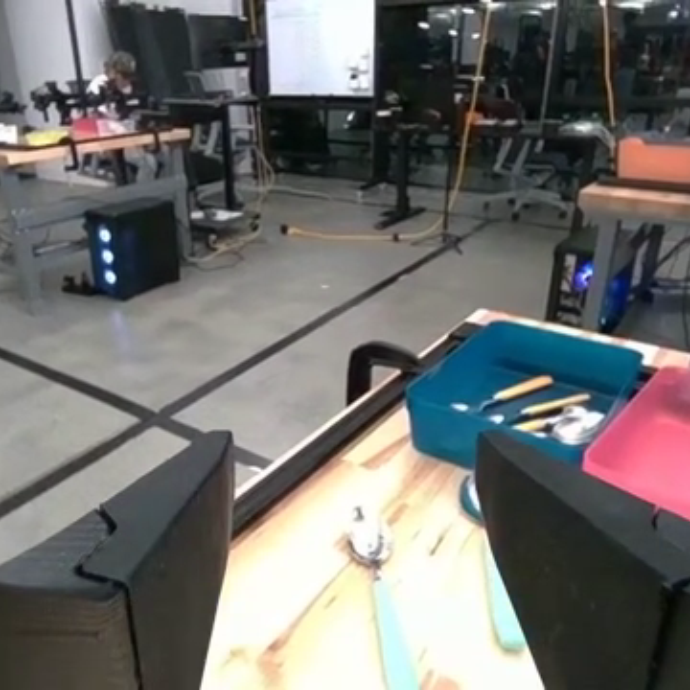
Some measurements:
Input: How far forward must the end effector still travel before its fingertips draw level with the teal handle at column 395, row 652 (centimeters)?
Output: The teal handle at column 395, row 652: 23.0 cm.
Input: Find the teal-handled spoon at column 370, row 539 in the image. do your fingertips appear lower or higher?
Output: In the image, the fingertips appear higher than the teal-handled spoon at column 370, row 539.
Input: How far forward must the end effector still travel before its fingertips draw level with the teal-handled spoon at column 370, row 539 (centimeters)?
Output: The teal-handled spoon at column 370, row 539: 34.1 cm.
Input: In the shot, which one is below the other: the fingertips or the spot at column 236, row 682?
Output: The spot at column 236, row 682 appears below the fingertips in the shot.
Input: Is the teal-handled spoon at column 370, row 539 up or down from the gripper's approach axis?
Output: Move down.
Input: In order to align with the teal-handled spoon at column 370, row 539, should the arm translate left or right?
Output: Right for the teal-handled spoon at column 370, row 539.
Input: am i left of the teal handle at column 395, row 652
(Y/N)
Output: Y
